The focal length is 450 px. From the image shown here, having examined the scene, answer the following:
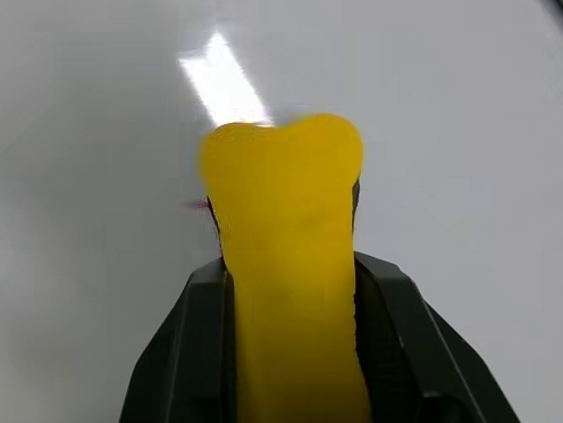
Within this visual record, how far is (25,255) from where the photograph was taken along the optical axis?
11.6cm

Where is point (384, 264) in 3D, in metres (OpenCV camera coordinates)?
(0.020, 0.011, 0.090)

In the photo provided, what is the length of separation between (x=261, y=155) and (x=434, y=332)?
0.150ft

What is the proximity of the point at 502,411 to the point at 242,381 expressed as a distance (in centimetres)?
4.1

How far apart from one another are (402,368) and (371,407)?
0.02 metres

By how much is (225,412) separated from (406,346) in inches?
1.10

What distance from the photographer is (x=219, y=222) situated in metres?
0.09

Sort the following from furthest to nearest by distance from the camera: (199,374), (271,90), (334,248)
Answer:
(271,90) → (334,248) → (199,374)

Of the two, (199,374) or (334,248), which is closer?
(199,374)

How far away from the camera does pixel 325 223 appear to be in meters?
0.09

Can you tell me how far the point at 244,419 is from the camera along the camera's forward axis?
7.9 cm

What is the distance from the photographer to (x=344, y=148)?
0.09 metres

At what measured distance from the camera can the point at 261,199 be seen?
87 mm

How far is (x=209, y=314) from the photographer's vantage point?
0.232 feet

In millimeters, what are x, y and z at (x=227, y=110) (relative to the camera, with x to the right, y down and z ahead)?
(-16, -30, 133)

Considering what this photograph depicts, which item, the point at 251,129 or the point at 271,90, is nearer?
the point at 251,129

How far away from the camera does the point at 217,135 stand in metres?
0.09

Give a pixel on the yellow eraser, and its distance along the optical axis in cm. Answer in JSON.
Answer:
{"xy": [288, 266], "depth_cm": 8.3}
